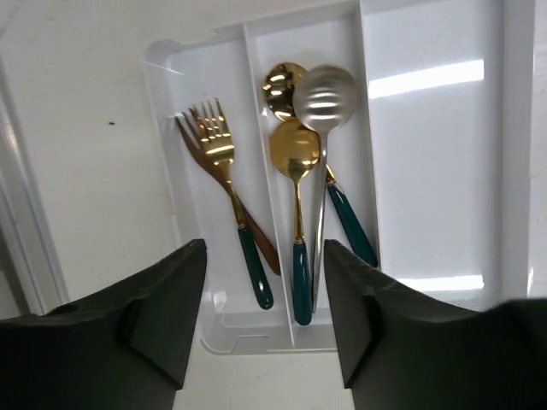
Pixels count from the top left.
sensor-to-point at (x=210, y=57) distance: 10.6 in.
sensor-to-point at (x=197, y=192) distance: 11.9 in.
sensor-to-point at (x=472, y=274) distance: 11.1 in.
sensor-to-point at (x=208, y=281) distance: 12.6 in.
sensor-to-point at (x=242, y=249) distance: 12.2 in.
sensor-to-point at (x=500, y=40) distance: 9.3 in.
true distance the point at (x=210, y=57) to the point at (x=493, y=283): 11.9 in.
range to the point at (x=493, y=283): 11.1 in.
